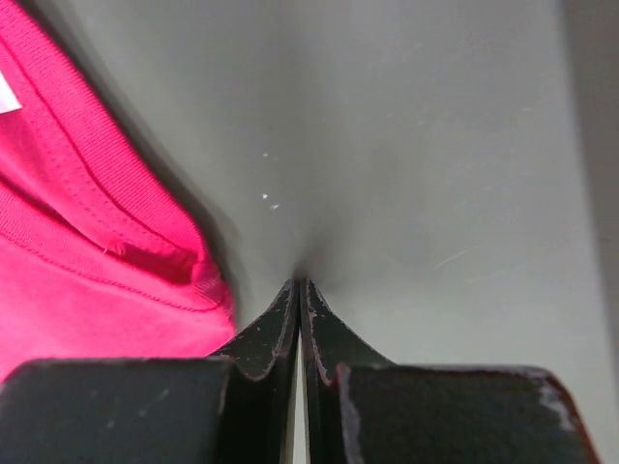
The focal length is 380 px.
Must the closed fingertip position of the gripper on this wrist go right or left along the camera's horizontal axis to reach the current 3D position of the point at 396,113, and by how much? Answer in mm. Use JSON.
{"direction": "right", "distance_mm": 31}

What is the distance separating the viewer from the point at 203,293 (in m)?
0.140

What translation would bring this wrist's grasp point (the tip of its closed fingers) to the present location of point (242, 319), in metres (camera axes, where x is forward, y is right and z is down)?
(0.012, -0.025, 0.016)

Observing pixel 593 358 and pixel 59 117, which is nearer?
pixel 59 117

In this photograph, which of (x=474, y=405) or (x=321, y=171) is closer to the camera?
(x=474, y=405)

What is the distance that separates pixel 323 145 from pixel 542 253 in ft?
0.287

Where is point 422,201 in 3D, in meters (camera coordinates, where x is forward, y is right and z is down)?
(0.130, 0.039, -0.012)

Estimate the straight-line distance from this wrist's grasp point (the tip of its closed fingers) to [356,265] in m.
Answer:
0.024

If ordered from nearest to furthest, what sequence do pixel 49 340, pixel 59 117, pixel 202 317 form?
1. pixel 59 117
2. pixel 202 317
3. pixel 49 340

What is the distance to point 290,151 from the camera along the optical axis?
0.127 metres

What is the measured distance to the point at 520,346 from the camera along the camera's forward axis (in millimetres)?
155

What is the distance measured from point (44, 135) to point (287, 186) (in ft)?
0.270

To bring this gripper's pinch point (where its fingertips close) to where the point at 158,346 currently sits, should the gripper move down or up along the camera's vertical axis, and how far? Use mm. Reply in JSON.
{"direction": "down", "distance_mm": 28}

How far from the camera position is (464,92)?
0.114 metres

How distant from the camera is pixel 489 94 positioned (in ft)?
0.372

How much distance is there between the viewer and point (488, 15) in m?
0.104

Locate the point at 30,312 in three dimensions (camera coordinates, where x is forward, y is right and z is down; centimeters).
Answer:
(16.4, -12.2, 3.4)

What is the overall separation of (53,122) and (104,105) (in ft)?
0.056

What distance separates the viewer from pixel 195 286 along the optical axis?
0.138 m

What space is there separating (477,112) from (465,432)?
0.108 metres

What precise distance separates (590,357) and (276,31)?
173mm

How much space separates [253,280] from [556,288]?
116mm

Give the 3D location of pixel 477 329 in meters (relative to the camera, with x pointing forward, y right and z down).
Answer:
(0.153, 0.068, 0.038)

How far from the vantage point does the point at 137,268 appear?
140 millimetres

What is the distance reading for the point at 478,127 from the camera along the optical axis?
0.118 m

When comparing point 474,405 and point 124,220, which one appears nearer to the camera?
point 474,405

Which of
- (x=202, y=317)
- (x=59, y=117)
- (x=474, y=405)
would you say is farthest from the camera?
(x=202, y=317)
